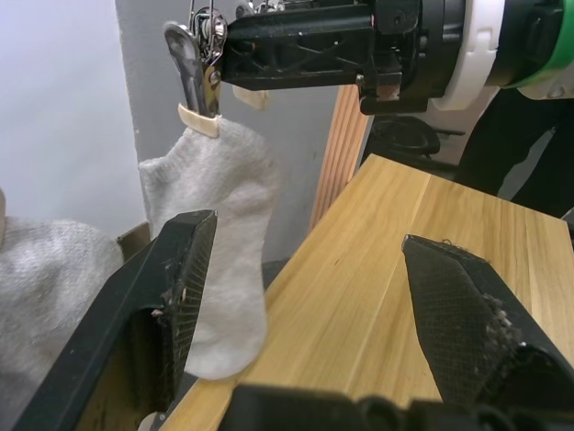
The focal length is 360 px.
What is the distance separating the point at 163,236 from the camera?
76 mm

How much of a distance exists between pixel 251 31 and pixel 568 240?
0.533 m

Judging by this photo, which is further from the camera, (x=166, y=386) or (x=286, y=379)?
(x=286, y=379)

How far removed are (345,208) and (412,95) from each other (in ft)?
1.200

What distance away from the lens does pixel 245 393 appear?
0.161ft

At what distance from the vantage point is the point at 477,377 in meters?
0.067

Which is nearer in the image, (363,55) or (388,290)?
(363,55)

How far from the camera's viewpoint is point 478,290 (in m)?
0.069

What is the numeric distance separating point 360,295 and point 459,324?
31.3 centimetres

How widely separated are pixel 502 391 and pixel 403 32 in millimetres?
115

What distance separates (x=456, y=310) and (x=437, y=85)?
101 mm

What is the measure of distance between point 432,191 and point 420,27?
45.3cm

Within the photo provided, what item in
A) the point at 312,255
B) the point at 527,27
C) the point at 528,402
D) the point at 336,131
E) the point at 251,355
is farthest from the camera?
the point at 336,131

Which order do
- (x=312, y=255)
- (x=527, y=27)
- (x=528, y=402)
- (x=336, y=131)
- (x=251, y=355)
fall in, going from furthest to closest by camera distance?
(x=336, y=131)
(x=312, y=255)
(x=251, y=355)
(x=527, y=27)
(x=528, y=402)

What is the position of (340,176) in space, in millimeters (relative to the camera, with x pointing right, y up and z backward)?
(87, 65, -613)

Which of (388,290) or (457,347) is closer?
(457,347)

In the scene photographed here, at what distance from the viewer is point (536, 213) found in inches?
20.54

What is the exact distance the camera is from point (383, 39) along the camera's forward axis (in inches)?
5.18

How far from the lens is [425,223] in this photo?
1.586 ft

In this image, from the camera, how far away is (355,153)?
1.957ft

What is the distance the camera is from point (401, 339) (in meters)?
0.338

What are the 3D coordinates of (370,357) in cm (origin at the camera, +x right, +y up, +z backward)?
(7.3, -12.6, -32.2)

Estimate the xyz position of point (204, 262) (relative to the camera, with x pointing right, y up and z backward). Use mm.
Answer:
(-20, -11, -86)
